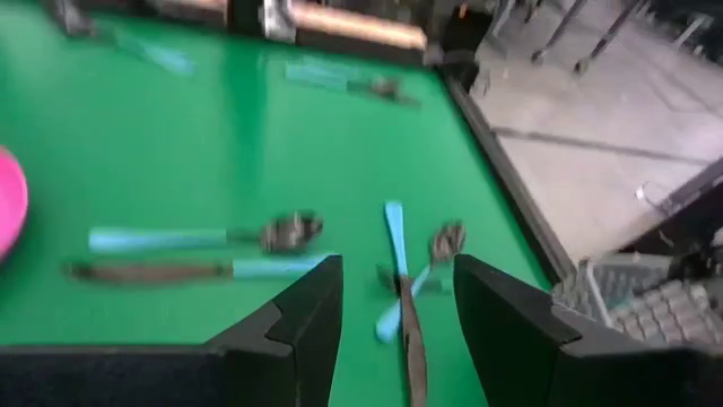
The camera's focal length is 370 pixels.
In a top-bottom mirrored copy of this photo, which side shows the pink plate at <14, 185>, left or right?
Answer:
Left.
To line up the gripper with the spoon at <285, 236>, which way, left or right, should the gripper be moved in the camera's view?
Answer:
Left.
